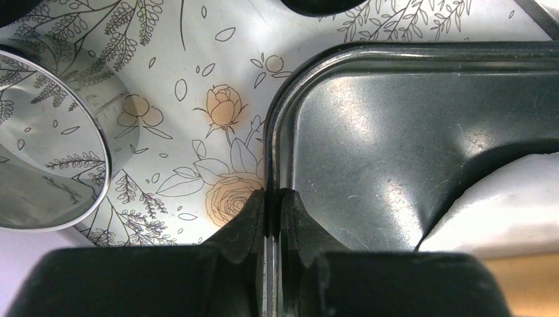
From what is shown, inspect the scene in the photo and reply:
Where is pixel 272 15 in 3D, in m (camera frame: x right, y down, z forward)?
(-0.003, -0.059, 0.114)

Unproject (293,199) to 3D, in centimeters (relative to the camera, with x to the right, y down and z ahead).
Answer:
(0.6, 1.6, 12.3)

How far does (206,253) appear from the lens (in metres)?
0.033

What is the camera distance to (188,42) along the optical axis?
4.55 inches

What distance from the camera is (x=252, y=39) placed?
0.385 ft

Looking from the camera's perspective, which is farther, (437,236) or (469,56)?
(437,236)

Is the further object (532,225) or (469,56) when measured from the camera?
(532,225)

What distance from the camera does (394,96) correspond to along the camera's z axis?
134 mm

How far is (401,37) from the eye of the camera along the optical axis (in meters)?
0.123

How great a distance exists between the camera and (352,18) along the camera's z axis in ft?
0.384

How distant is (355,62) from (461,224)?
119 millimetres

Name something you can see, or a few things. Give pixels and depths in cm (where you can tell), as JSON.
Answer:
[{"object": "shiny steel ring cutter", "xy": [99, 145]}, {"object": "desk cloth", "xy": [198, 132], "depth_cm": 13.5}]

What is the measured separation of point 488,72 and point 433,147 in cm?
4.2

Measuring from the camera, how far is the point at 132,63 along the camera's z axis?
11.7cm

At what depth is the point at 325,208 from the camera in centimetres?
16.3

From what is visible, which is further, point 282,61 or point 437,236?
point 437,236

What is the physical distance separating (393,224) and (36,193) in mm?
196

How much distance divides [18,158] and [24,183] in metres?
0.013
